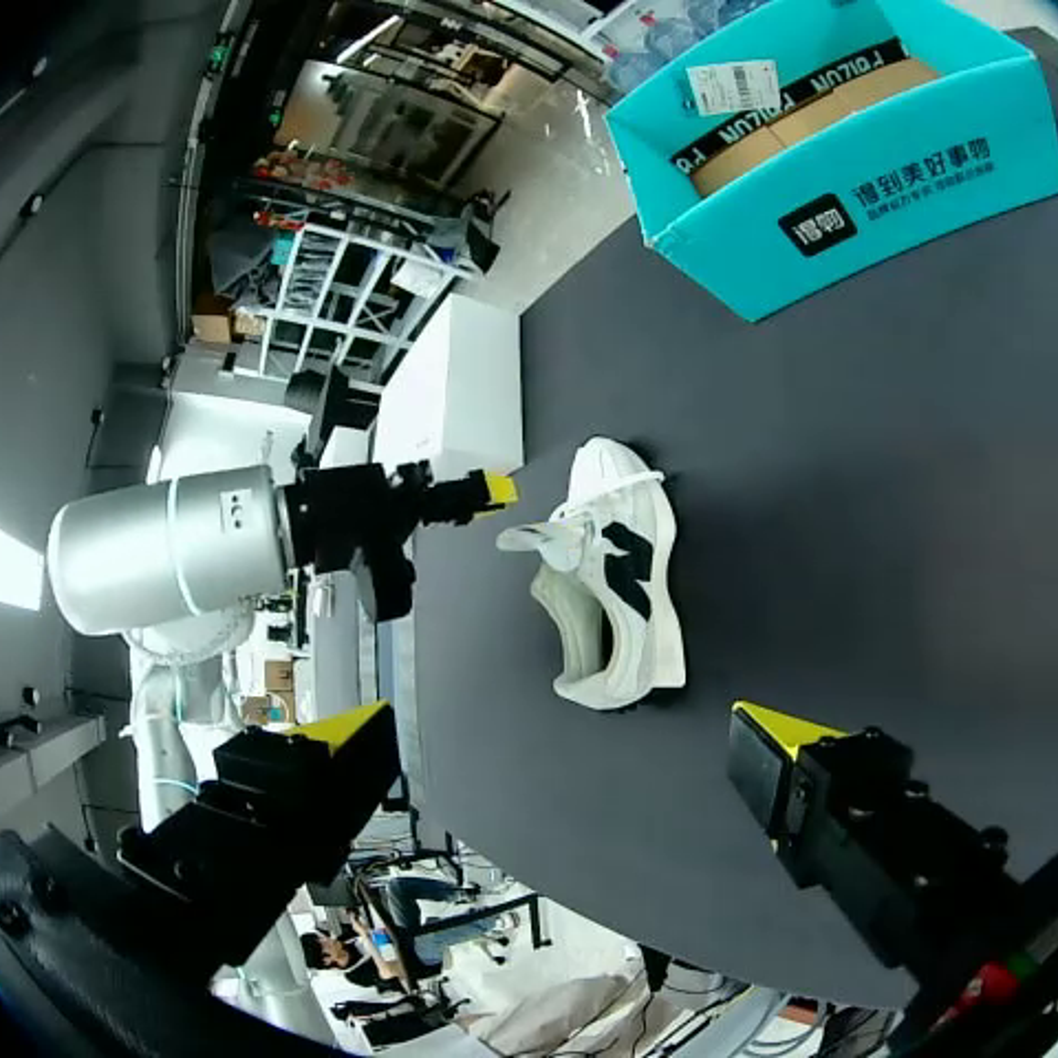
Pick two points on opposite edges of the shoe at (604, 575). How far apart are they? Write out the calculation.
Physical size ≈ 24.3 cm
Edges: (569, 480), (647, 693)
Size in the image = √((647 - 569)² + (693 - 480)²) = 227 px
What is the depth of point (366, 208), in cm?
245.8
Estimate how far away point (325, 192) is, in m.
2.193
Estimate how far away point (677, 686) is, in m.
0.427
